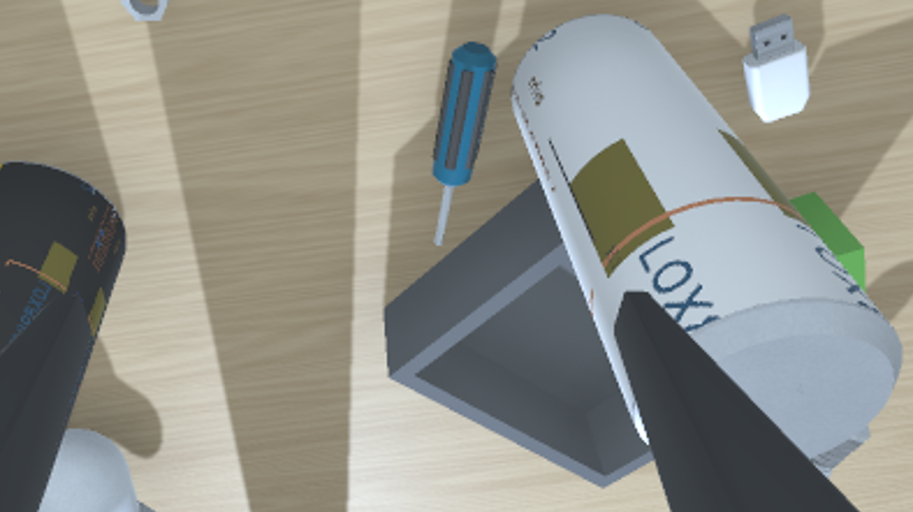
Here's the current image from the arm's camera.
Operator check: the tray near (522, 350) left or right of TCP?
Right.
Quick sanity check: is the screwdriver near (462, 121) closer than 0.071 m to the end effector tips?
No.
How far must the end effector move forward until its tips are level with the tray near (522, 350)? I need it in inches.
Approx. 5.6 in.
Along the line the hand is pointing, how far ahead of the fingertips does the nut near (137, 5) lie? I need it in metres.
Approx. 0.141 m.
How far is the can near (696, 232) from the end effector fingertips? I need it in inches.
Approx. 3.3 in.
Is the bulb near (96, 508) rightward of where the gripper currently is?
No.
